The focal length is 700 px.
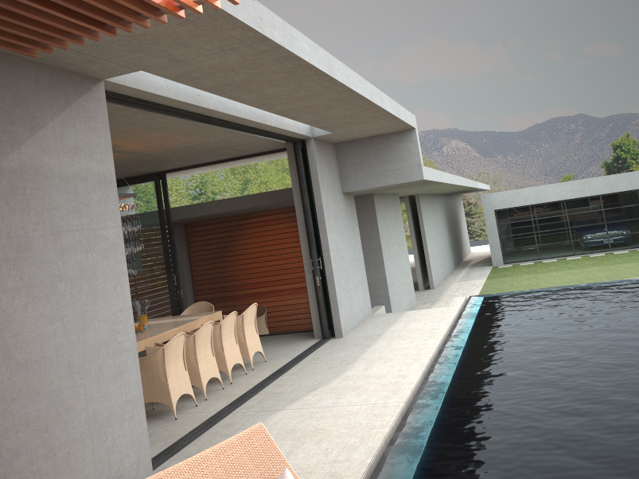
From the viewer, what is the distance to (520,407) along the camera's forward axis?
642cm

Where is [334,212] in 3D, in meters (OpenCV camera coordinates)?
(0.26, -0.48, 12.13)

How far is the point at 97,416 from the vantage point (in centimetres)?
509

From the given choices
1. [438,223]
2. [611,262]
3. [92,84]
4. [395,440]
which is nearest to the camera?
[92,84]

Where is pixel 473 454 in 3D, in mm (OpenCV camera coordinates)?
(1125, 1563, 5410)

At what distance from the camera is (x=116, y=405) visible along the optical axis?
533 cm

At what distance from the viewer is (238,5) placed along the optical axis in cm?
463

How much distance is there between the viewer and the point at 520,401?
21.7 ft

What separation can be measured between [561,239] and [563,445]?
22.9m

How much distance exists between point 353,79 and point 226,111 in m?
1.52

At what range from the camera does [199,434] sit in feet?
22.7

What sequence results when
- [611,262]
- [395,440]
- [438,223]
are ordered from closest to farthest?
1. [395,440]
2. [611,262]
3. [438,223]

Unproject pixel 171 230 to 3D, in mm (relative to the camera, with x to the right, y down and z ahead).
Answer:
(-2786, -174, 13177)

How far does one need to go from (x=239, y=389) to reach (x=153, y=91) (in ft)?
12.8

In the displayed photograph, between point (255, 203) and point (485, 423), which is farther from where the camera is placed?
point (255, 203)

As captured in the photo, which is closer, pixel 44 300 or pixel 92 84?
pixel 44 300

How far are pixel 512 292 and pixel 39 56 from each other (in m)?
11.2

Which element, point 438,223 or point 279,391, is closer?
point 279,391

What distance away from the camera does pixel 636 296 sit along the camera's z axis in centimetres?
1145

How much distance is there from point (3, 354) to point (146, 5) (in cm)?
226

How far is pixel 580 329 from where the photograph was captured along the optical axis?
949 centimetres

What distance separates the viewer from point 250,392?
8.35 metres

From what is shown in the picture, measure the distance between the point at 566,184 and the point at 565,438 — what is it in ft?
74.5
